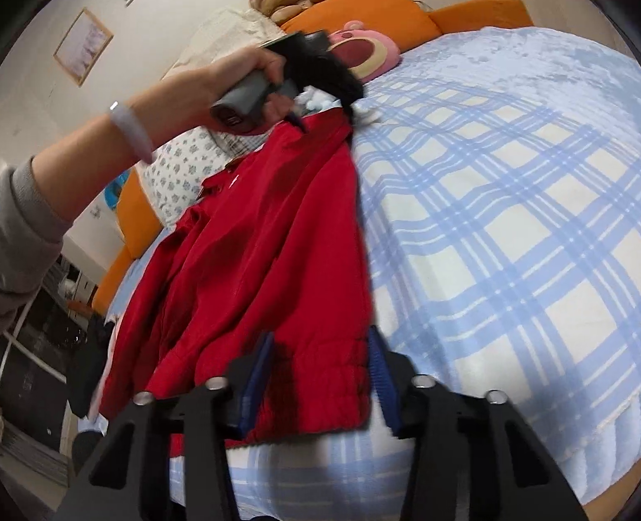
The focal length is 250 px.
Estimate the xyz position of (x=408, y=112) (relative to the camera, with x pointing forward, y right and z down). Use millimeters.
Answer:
(274, 113, -193)

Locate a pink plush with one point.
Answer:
(362,48)

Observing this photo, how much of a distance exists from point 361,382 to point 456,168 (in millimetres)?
158

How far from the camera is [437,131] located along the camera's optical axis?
206mm

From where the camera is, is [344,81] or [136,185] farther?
[136,185]

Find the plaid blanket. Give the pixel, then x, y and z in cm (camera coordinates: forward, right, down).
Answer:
[506,242], at (10.3, 9.4, -1.0)

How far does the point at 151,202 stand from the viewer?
3.503 feet

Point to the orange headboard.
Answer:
[362, 15]

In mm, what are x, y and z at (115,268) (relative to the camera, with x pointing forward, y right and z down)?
(1143, -1211, 33)

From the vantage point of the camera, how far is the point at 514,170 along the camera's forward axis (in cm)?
12.6

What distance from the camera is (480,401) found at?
0.198ft

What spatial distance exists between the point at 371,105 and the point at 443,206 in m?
0.329

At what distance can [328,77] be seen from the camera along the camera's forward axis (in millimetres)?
252

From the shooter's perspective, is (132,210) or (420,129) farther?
(132,210)

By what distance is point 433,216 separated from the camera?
0.142 metres

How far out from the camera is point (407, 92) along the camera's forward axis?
33.9 cm

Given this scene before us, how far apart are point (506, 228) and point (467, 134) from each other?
12.4 cm

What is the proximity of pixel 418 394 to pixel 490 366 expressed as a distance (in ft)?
0.123

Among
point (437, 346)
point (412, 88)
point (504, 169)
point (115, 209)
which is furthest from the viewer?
point (115, 209)

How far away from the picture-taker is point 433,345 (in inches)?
3.86
